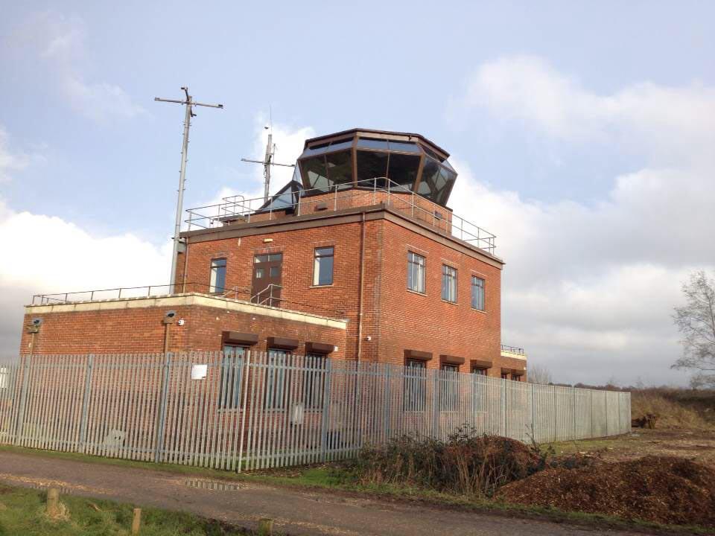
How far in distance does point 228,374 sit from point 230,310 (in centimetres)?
515

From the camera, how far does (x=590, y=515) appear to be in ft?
33.7

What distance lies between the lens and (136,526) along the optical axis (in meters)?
7.62

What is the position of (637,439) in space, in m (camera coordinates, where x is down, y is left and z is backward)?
(8.12, -13.22, -31.36)

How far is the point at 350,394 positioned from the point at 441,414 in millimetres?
4169

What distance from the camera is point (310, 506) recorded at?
34.8 feet

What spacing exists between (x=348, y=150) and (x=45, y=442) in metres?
15.4

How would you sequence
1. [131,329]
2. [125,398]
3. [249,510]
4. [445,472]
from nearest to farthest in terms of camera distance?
[249,510] → [445,472] → [125,398] → [131,329]

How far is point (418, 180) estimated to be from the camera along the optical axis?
27.4 meters

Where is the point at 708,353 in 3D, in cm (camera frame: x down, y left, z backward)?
(615, -2510, -4741)

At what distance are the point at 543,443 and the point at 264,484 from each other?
16.2 m

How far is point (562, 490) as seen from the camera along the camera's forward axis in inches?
444

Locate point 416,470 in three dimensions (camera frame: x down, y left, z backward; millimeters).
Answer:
(4152, -1216, -13617)

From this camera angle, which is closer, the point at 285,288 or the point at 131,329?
the point at 131,329

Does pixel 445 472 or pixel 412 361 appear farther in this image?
pixel 412 361

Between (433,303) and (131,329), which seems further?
(433,303)

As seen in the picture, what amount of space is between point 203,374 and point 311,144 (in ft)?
51.3

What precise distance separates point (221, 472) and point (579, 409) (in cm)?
2141

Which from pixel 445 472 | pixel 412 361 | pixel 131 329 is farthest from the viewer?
pixel 412 361

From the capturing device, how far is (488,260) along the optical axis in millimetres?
30766

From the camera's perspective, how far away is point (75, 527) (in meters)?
8.20

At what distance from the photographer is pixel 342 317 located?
77.6ft

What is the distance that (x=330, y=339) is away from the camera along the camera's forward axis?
22750 millimetres
